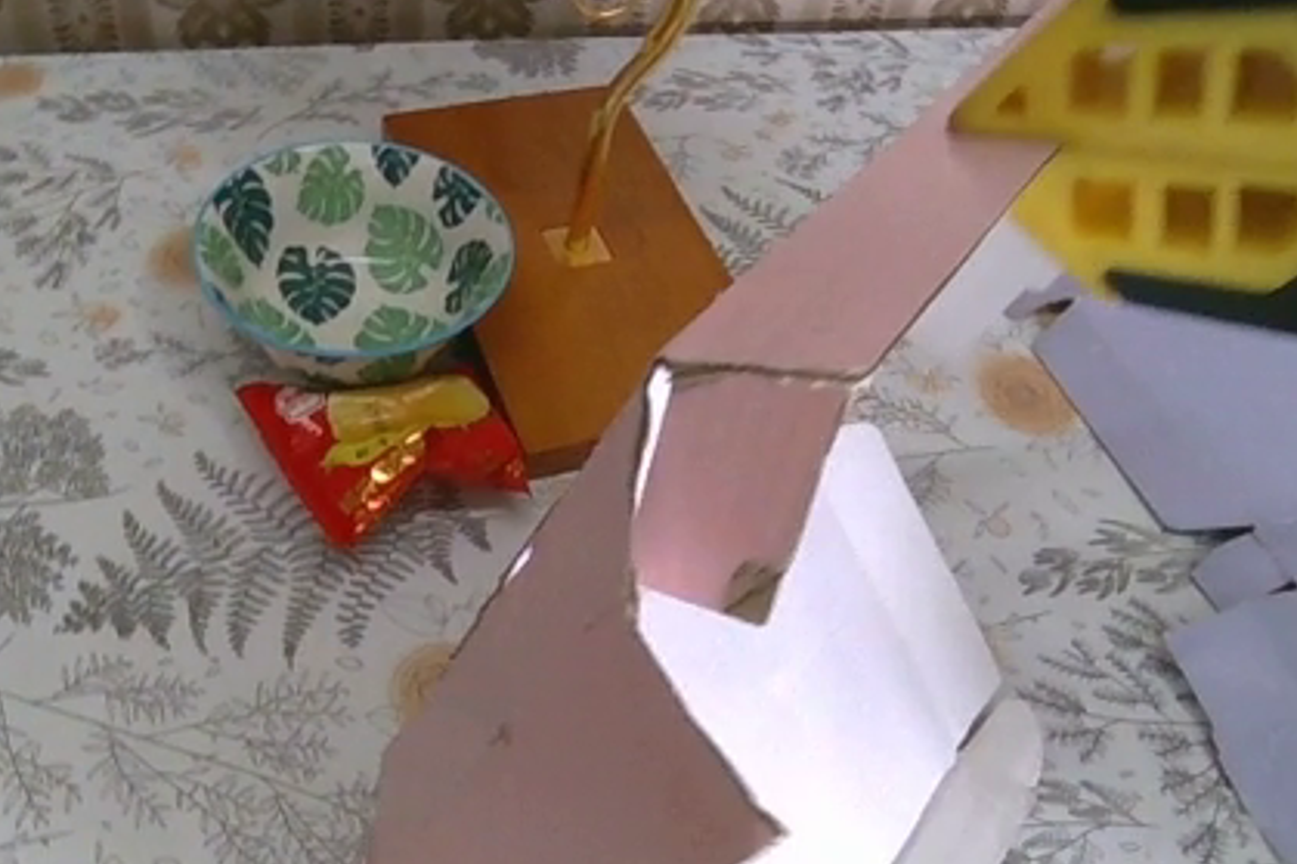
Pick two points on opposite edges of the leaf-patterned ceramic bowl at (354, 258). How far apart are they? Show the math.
Real size ≈ 10.6 cm
Opposite edges: (260, 341), (442, 159)
Size in the image = sqrt((442 - 260)^2 + (341 - 159)^2) = 257 px
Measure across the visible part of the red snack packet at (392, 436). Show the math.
Real size ≈ 8.1 cm
Opposite edges: (282, 469), (493, 406)
Size in the image = sqrt((493 - 282)^2 + (469 - 406)^2) = 220 px
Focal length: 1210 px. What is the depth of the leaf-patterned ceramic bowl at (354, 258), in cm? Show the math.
Distance = focal length * real size / size in the image = 1210 * 10.6 / 257 = 49.9 cm
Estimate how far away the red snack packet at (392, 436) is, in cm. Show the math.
Distance = focal length * real size / size in the image = 1210 * 8.1 / 220 = 44.5 cm
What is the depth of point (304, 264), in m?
0.511
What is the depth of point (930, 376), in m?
0.523
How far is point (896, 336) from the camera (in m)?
0.141
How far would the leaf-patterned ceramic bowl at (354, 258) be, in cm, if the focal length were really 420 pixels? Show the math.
Distance = focal length * real size / size in the image = 420 * 10.6 / 257 = 17.3 cm
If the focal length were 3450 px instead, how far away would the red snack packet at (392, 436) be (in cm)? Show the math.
Distance = focal length * real size / size in the image = 3450 * 8.1 / 220 = 127.0 cm
